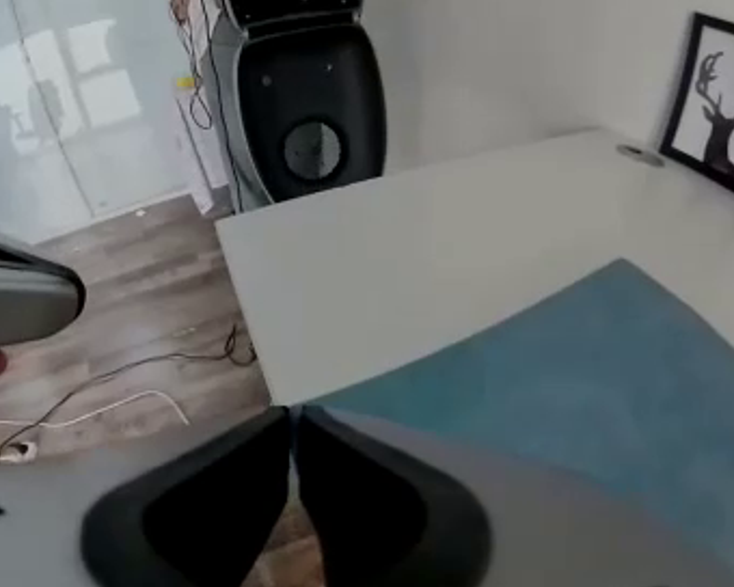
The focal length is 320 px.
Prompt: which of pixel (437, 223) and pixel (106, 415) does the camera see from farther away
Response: Pixel (106, 415).

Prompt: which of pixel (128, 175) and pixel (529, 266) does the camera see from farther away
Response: Pixel (128, 175).

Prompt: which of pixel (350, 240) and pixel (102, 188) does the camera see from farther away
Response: Pixel (102, 188).

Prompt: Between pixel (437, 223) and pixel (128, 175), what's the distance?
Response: Roughly 2309mm.

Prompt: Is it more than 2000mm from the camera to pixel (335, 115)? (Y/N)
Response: N.

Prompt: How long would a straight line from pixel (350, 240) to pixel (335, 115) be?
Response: Roughly 550mm.

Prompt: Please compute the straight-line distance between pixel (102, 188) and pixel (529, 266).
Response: Roughly 2481mm.

